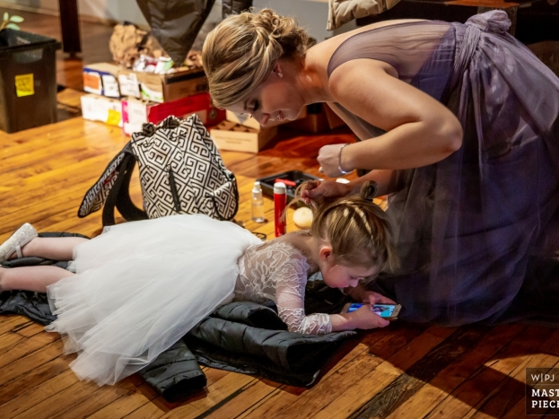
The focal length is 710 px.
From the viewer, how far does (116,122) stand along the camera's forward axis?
12.0 ft

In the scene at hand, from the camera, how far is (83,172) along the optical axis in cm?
308

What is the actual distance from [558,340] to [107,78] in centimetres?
259

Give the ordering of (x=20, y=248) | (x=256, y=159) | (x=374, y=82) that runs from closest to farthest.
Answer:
(x=374, y=82) → (x=20, y=248) → (x=256, y=159)

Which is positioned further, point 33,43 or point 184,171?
point 33,43

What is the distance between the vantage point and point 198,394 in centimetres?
171

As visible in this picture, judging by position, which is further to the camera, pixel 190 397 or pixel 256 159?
pixel 256 159

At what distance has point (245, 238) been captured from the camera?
6.84ft

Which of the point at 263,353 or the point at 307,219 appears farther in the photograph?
the point at 307,219

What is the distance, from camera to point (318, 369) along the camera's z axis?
1776mm

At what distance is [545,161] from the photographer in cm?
185

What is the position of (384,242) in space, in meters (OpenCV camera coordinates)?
(0.26, 0.08, 1.80)

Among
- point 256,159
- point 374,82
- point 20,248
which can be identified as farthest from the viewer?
point 256,159

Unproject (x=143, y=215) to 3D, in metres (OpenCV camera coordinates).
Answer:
(-0.50, 0.02, 2.61)

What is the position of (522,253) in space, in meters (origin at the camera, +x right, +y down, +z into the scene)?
(0.63, 0.11, 1.86)

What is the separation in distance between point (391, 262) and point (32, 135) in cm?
233

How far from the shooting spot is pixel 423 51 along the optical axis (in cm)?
174

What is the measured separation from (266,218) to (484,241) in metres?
1.00

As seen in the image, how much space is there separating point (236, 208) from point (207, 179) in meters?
0.14

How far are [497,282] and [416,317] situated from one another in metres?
0.24

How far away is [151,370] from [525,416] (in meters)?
0.88

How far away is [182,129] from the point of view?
2574 mm

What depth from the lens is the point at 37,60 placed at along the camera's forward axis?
354 cm
